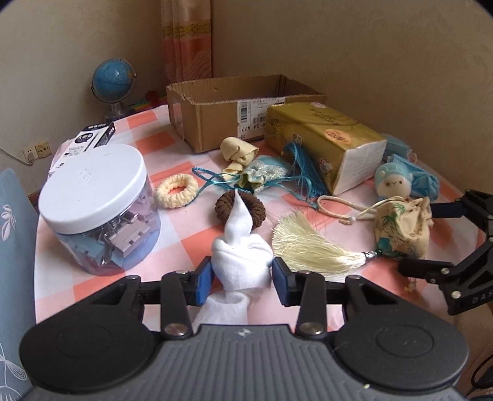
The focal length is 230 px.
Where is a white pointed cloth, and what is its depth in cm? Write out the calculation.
Pixel: (242, 256)
Opposite edges: (211, 259), (270, 274)
Apparent span = √((270 - 211)² + (274 - 259)²) = 61 px
Real span ≈ 3.7 cm
Distance from the camera = focal length × real span / apparent span = 230 × 3.7 / 61 = 14.0 cm
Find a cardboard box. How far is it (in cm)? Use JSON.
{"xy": [211, 110], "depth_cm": 25.6}
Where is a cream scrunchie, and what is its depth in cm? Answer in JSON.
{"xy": [170, 201], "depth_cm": 21.8}
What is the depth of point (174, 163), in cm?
28.5
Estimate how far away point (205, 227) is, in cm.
20.8
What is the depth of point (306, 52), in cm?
45.6
